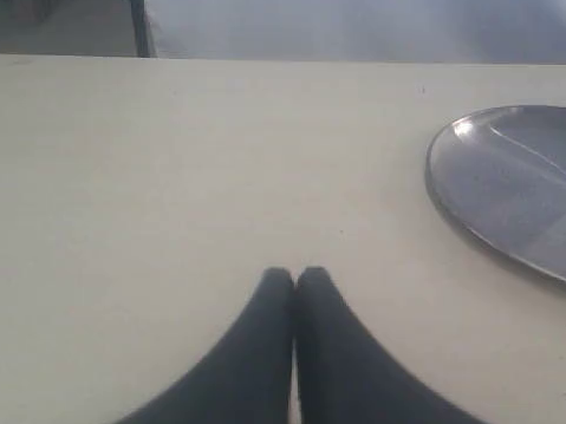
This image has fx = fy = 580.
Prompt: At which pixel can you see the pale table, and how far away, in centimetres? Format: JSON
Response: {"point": [102, 180], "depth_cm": 46.4}

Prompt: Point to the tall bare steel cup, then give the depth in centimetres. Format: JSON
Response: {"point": null, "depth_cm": null}

